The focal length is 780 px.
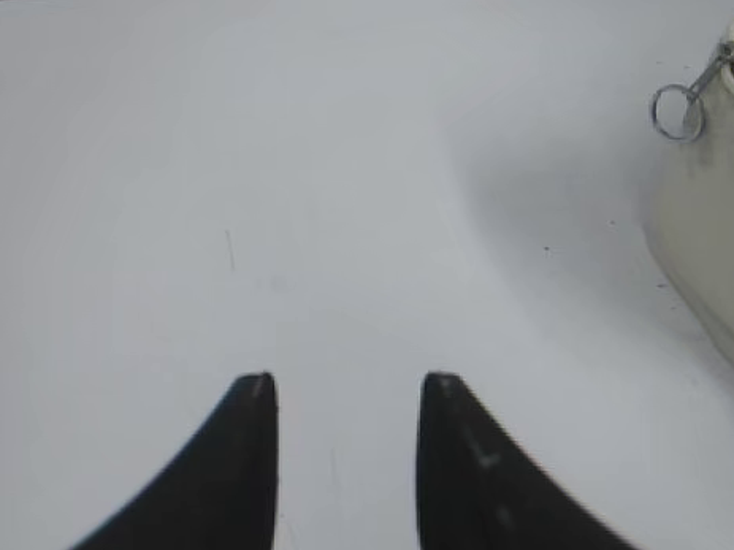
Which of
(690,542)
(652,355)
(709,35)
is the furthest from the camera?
(709,35)

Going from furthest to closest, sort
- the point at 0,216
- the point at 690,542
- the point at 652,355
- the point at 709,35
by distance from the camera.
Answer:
the point at 709,35, the point at 0,216, the point at 652,355, the point at 690,542

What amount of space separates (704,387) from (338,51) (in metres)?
0.35

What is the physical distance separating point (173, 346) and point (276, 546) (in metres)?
0.12

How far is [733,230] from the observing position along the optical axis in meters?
0.38

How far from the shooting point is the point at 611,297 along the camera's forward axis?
44.4cm

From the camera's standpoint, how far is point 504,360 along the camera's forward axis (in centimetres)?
41.8

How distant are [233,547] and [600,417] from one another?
342mm

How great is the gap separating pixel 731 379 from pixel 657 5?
0.35m

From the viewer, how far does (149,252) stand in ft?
1.53

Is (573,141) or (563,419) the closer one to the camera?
(563,419)

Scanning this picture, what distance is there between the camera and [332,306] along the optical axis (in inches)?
17.37

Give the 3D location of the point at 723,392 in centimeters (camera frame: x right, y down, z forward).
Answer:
(17.7, 5.8, 40.7)

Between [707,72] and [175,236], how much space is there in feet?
1.00

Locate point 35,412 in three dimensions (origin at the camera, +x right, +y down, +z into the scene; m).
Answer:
(-0.170, 0.071, 0.400)

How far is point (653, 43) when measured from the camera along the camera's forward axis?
0.59 metres

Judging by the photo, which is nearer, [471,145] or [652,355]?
[652,355]

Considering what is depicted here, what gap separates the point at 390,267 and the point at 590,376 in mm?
124

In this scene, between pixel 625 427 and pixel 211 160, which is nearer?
pixel 625 427

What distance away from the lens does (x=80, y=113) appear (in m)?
0.55

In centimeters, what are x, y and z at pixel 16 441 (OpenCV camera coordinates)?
(-17.5, 8.3, 39.1)

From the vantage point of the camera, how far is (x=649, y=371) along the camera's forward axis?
0.41m

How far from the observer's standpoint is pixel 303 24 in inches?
24.43
